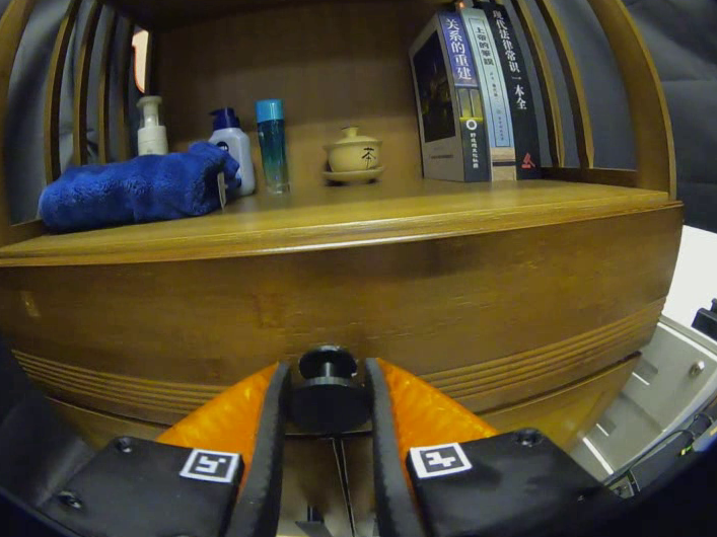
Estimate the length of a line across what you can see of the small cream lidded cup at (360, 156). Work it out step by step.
Actual size: about 7.1 cm
Endpoints: (327, 156), (379, 156)
Size in pixels = 379 - 327 = 52 px
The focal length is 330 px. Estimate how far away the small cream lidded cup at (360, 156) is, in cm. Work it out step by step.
Distance = focal length * actual size / size in pixels = 330 * 7.1 / 52 = 45.1 cm
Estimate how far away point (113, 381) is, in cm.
17.0
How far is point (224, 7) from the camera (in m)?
0.420
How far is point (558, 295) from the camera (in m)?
0.162
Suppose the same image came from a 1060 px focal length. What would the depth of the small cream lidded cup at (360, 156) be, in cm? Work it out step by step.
Distance = focal length * actual size / size in pixels = 1060 * 7.1 / 52 = 144.7 cm
